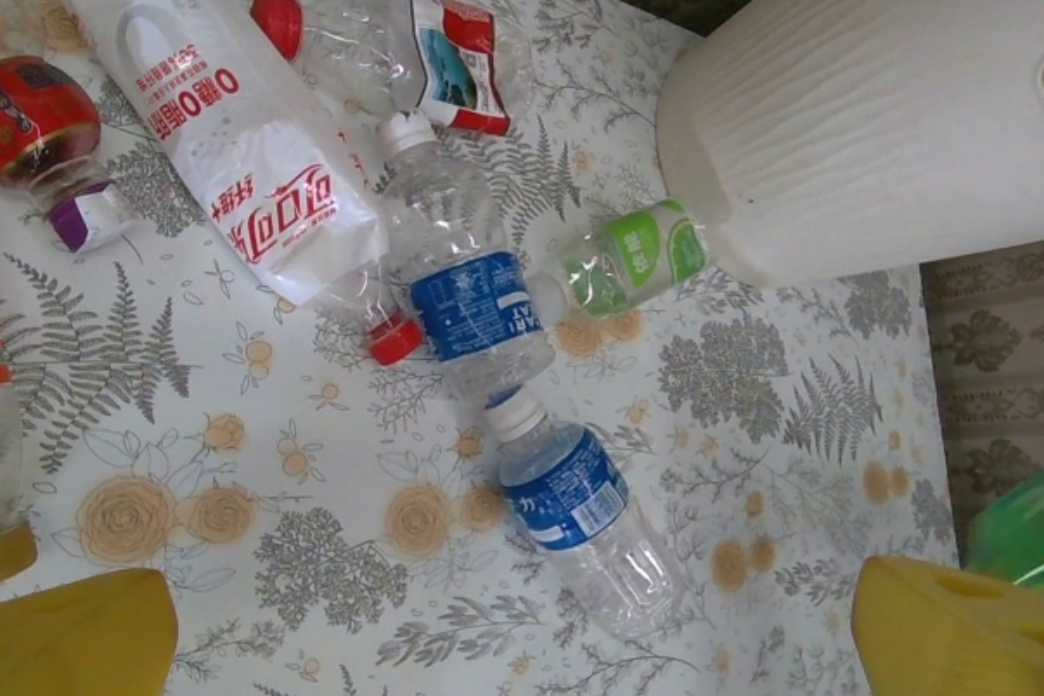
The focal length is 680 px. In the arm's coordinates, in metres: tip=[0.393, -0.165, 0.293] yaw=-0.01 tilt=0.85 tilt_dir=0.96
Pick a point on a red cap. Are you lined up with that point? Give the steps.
Red cap: pixel (276, 12)
Going straight down, the gripper lands at: (196, 533)
Offset right in the picture ≈ 0.009 m
Offset up in the picture ≈ 0.256 m
Picture right, in the arm's axes = (cos(yaw), sin(yaw)) = (cos(-0.01), sin(-0.01)) = (1.000, -0.010)
Picture up, in the arm's axes = (-sin(yaw), cos(yaw)) = (0.010, 1.000)
Move = offset right × picture right + offset up × picture up = 0.009 × (1.000, -0.010) + 0.256 × (0.010, 1.000) = (0.012, 0.256) m
New position = tip + move = (0.393, -0.165) + (0.012, 0.256) = (0.405, 0.091) m
Length of the move = √(0.012² + 0.256²) = 0.256 m
Lined up (within 0.02 m)? 0.256 ≥ 0.02, so no
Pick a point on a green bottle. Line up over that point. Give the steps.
Green bottle: pixel (646, 253)
Going straight down, the gripper lands at: (196, 533)
Offset right in the picture ≈ 0.244 m
Offset up in the picture ≈ 0.166 m
Picture right, in the arm's axes = (cos(yaw), sin(yaw)) = (cos(-0.01), sin(-0.01)) = (1.000, -0.010)
Picture up, in the arm's axes = (-sin(yaw), cos(yaw)) = (0.010, 1.000)
Move = offset right × picture right + offset up × picture up = 0.244 × (1.000, -0.010) + 0.166 × (0.010, 1.000) = (0.246, 0.164) m
New position = tip + move = (0.393, -0.165) + (0.246, 0.164) = (0.639, -0.001) m
Length of the move = √(0.246² + 0.164²) = 0.296 m
Lined up before moving (within 0.02 m)? 0.296 ≥ 0.02, so no
